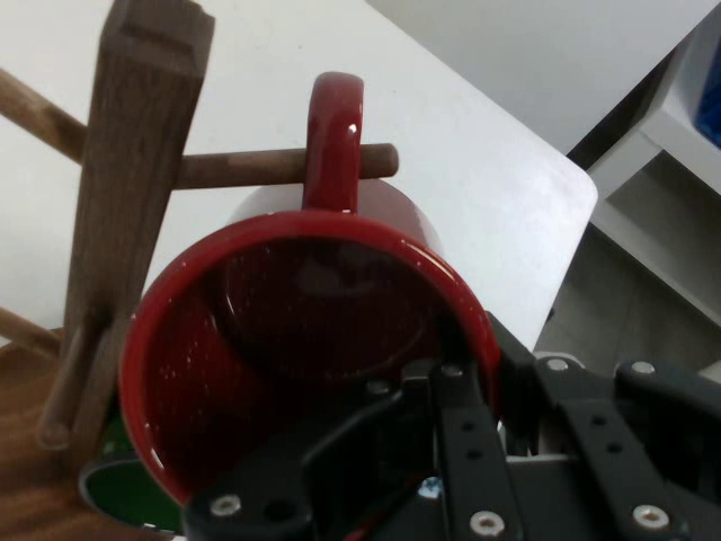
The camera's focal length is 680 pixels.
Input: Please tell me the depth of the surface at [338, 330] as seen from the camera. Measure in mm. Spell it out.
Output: two hundred thirty-six millimetres
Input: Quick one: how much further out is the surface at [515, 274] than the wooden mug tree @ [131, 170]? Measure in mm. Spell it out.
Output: four hundred one millimetres
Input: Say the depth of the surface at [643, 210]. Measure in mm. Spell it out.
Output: one thousand two hundred ninety-one millimetres
